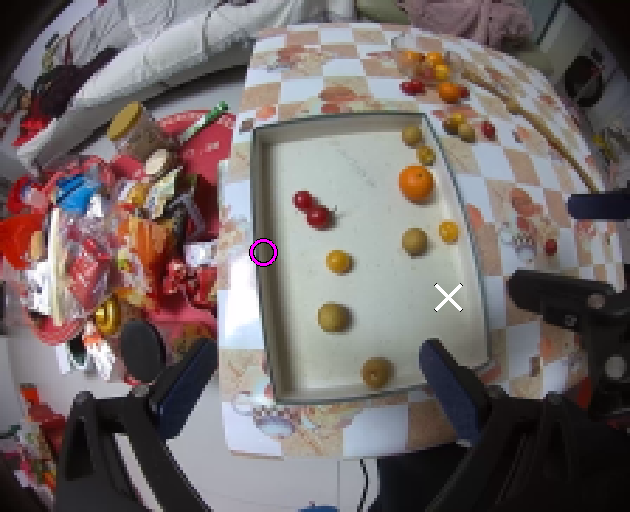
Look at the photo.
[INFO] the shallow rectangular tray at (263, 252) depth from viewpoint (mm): 232
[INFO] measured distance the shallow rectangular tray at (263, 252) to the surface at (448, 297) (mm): 194
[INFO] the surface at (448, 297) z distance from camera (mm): 226
